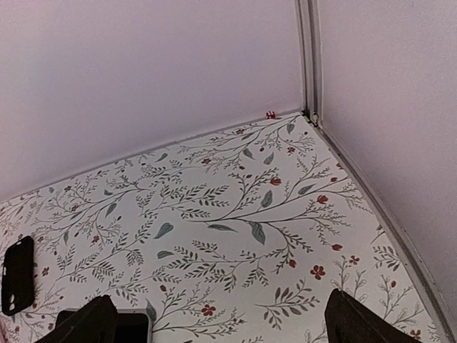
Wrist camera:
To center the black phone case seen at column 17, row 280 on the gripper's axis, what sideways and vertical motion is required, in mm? Move the gripper 335 mm left and 202 mm down.
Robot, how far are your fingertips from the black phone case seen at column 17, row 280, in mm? Distance is 422 mm.
